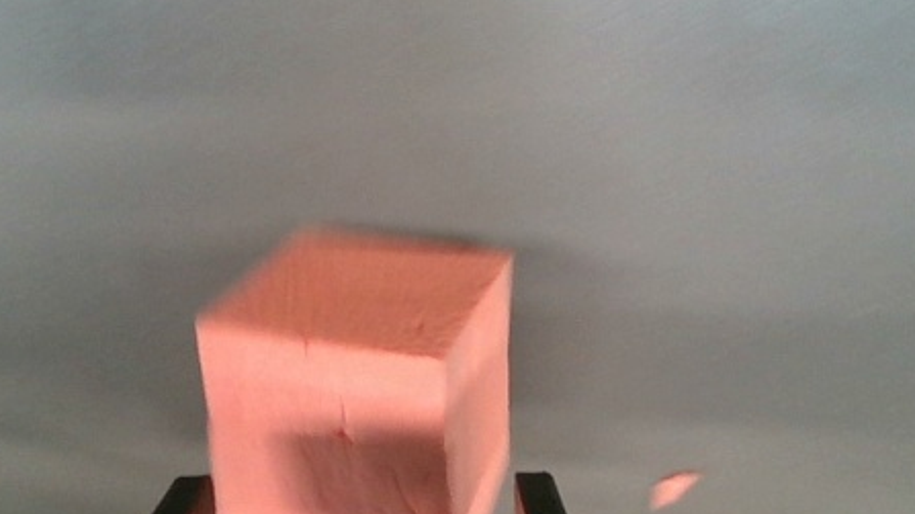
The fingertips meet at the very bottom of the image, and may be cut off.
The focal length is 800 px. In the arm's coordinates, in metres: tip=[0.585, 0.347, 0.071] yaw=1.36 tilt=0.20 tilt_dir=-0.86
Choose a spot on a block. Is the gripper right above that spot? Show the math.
Block: at (355, 357)
Going straight down, the gripper lands at: (367, 496)
Gap right in the picture ≈ -0.002 m
Gap up in the picture ≈ 0.032 m
Picture right, in the arm's axes = (cos(yaw), sin(yaw)) = (cos(1.36), sin(1.36)) = (0.209, 0.978)
Picture up, in the arm's axes = (-sin(yaw), cos(yaw)) = (-0.978, 0.209)
Move = gap right × picture right + gap up × picture up = -0.002 × (0.209, 0.978) + 0.032 × (-0.978, 0.209) = (-0.032, 0.005) m
Target = tip + move = (0.585, 0.347) + (-0.032, 0.005) = (0.553, 0.352) m
Distance to move = √((-0.032)² + 0.005²) = 0.032 m
Lined up (within 0.02 m)? 0.032 ≥ 0.02, so no
